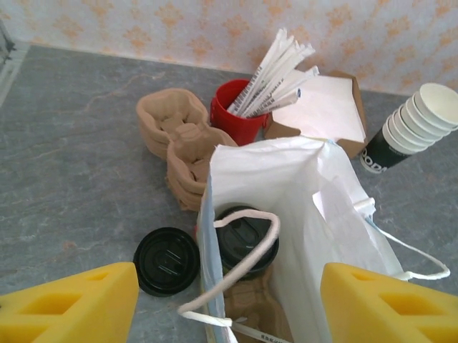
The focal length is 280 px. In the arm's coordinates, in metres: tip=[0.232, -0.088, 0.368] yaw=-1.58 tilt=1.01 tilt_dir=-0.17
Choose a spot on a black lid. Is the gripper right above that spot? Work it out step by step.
Black lid: at (243, 241)
Going straight down, the gripper lands at: (171, 323)
Gap right in the image ~ 0.072 m
Gap up in the image ~ 0.084 m
Image right, in the arm's axes = (cos(yaw), sin(yaw)) = (cos(-1.58), sin(-1.58)) = (-0.009, -1.000)
Image up, in the arm's axes = (-sin(yaw), cos(yaw)) = (1.000, -0.009)
Move = gap right * image right + gap up * image up = 0.072 * (-0.009, -1.000) + 0.084 * (1.000, -0.009) = (0.083, -0.073) m
New position = tip + move = (0.232, -0.088) + (0.083, -0.073) = (0.315, -0.161) m
Length of the move = sqrt(0.083**2 + (-0.073)**2) = 0.111 m
Lined up (within 0.02 m)? 0.111 >= 0.02, so no
